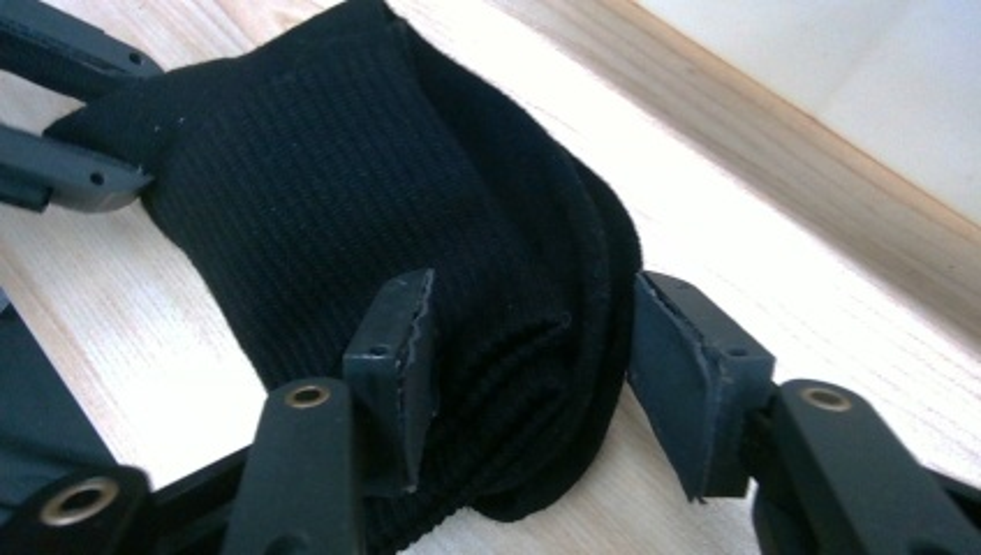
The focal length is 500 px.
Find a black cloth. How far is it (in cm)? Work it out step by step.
Location: (352, 167)
Edges: (246, 55), (575, 479)
Apparent size = sqrt((575 - 246)**2 + (479 - 55)**2) = 537 px
Physical size ~ 11.9 cm
Depth = focal length * physical size / apparent size = 500 * 11.9 / 537 = 11.1 cm
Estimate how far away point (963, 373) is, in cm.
11.1
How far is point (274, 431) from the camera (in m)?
0.062
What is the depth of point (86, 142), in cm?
12.6
